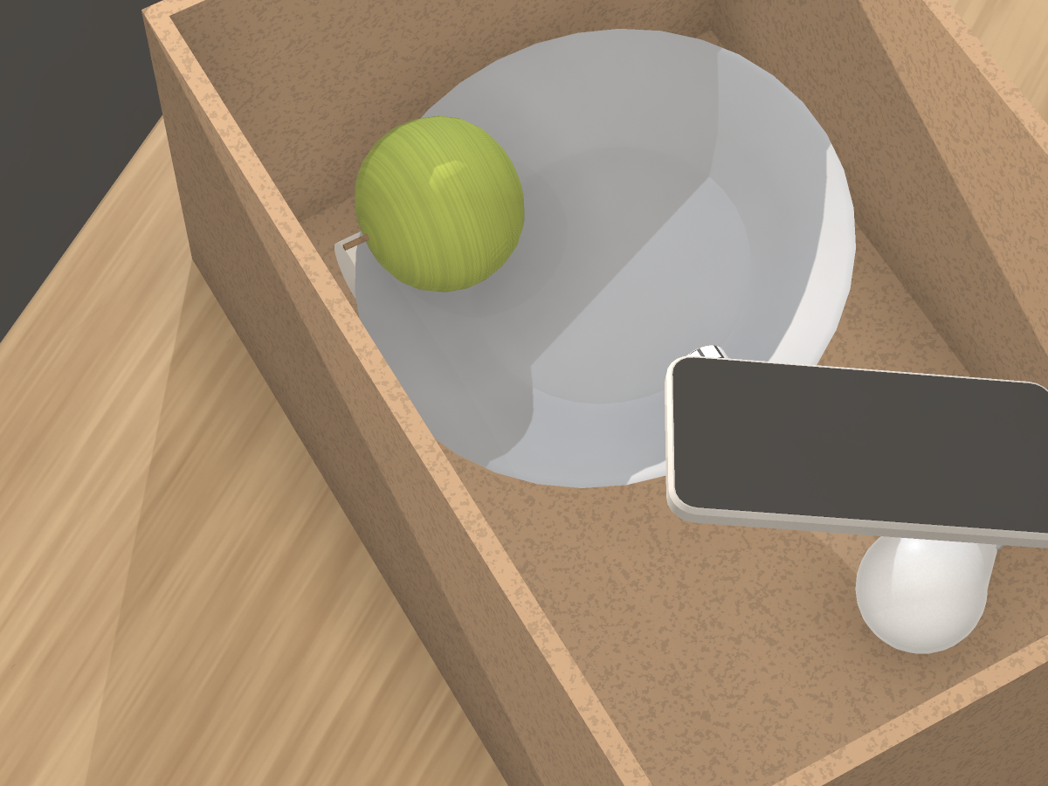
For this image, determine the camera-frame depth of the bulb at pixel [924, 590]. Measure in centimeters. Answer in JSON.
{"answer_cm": 100.8}
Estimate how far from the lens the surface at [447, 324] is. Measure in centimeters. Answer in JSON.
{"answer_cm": 105.3}
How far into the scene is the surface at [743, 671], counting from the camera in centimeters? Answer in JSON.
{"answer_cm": 104.3}
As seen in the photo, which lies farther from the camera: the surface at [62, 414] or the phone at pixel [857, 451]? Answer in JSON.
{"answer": "surface at [62, 414]"}
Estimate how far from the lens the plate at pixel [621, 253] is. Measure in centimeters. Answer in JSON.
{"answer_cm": 105.5}
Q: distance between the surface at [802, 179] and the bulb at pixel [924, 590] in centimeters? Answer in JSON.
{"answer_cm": 16.4}
